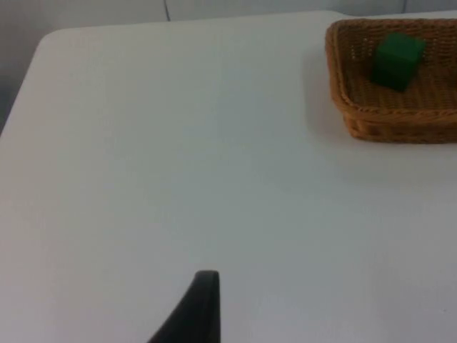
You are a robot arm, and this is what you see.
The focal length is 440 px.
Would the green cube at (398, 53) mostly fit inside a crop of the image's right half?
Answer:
yes
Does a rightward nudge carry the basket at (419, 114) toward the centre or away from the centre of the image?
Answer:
away from the centre
